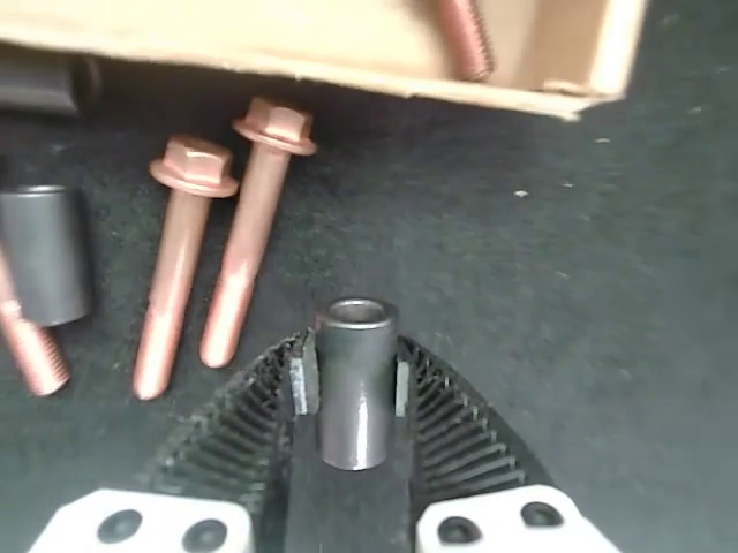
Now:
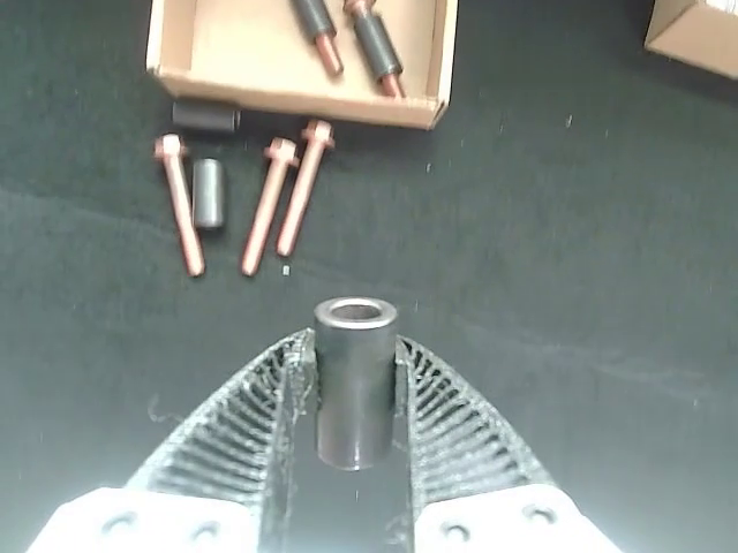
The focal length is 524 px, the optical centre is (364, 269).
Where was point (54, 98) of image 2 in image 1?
out of view
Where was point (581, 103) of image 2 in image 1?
out of view
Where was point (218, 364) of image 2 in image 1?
hidden
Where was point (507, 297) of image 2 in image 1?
[638, 444]
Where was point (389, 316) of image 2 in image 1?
moved
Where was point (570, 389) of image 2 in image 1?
out of view
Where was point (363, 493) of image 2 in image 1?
out of view
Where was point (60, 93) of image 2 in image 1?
out of view
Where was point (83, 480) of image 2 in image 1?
out of view
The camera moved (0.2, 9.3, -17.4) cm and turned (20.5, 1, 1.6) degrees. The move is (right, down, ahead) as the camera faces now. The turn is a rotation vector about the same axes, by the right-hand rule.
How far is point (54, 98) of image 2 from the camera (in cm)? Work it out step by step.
In image 1: out of view, so can't triangulate
Estimated depth: about 32.5 cm
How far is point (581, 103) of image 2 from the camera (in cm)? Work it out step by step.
In image 1: out of view, so can't triangulate
Estimated depth: about 32.5 cm
